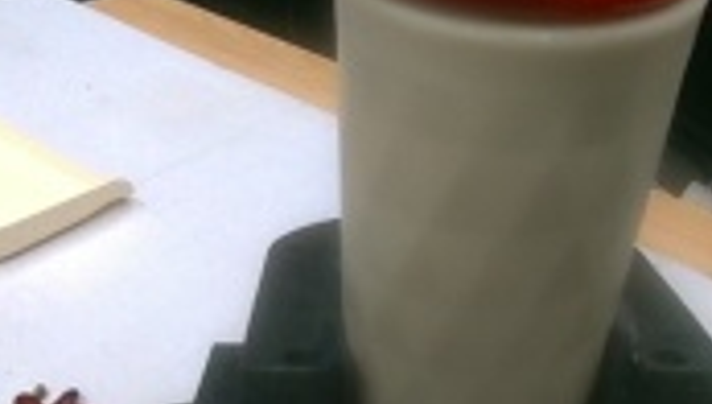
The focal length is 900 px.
Need depth of the surface at (x=520, y=187) from the camera.
0.063 metres
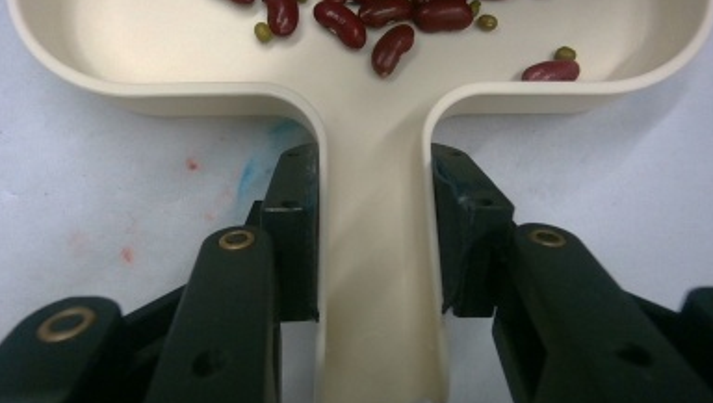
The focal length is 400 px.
Need depth of the surface at (x=320, y=90) from the camera.
0.107 metres
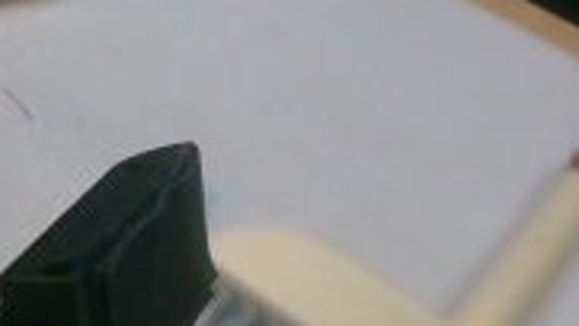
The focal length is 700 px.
Need depth of the surface at (x=481, y=119) from the camera.
0.338 metres
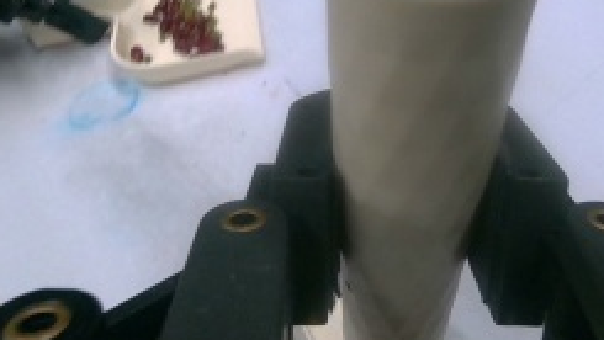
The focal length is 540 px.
Need depth of the surface at (x=38, y=48) from the camera.
0.429 metres
